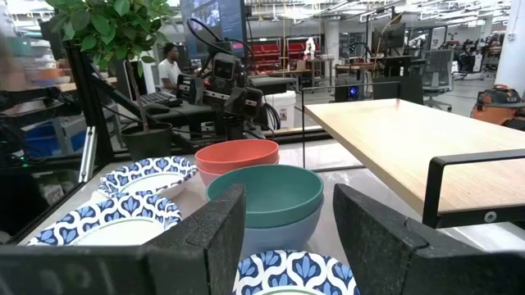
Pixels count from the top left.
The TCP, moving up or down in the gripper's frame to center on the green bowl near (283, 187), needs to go 0.140 metres down.
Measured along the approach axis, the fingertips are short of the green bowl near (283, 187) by 0.259 metres.
